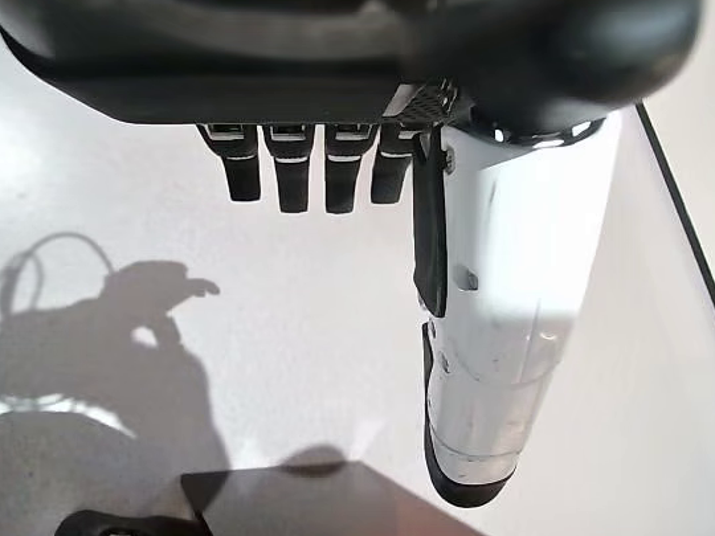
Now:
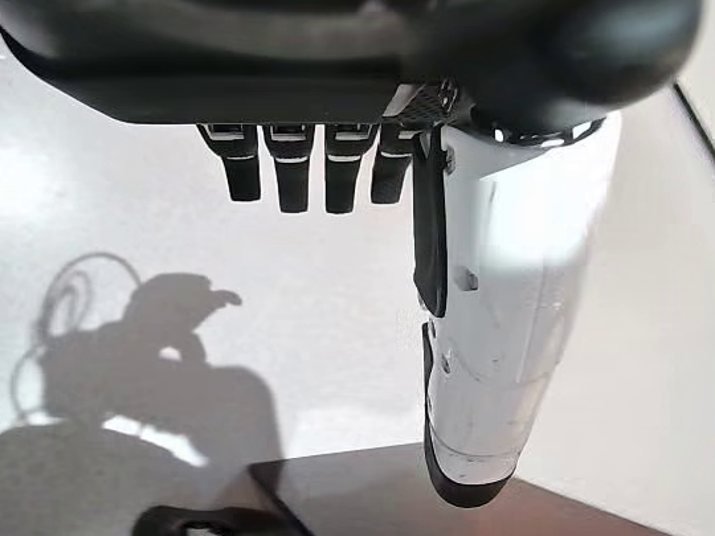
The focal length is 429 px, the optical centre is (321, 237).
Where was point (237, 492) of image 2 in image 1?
[166, 502]
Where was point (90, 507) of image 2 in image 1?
[17, 507]
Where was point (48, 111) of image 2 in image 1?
[21, 111]
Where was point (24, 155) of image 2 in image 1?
out of view
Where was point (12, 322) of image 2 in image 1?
out of view
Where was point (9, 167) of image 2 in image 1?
out of view
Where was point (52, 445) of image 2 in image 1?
out of view
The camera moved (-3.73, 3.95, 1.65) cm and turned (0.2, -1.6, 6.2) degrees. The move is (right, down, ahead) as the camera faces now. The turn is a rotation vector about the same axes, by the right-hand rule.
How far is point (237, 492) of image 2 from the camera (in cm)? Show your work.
Same point in image 1: (166, 502)
Lens distortion: small
With the camera's turn undone = (166, 502) rotated by (-0.2, 1.6, -6.2) degrees = (208, 516)
Shift in x = 208 - 237 = -29 px
Pixels from centre = 208 - 321 = -113 px
Depth = (focal length * move right - pixels from centre * move ahead) / shift = (429 * (-3.73) - (-113) * 1.65) / (-29) = (-1600.17 - (-186.45)) / (-29) = -1413.72 / (-29) = 48.7 cm
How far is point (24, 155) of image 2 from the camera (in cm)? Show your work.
Same point in image 1: out of view, so can't triangulate
Depth ~ 50.4 cm
